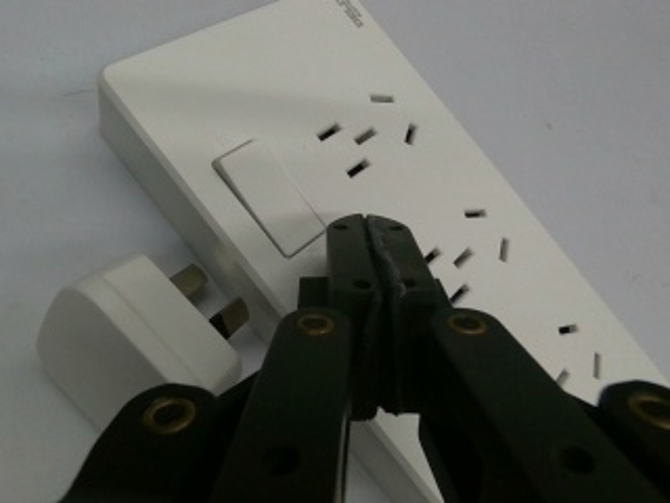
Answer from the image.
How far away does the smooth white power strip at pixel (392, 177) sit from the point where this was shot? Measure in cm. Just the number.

12.7

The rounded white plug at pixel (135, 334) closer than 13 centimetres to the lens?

Yes

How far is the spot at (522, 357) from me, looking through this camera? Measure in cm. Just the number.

6.5

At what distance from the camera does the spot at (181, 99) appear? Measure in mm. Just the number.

111

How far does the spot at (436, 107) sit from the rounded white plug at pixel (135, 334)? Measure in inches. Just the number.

4.3

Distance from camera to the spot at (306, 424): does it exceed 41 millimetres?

Yes

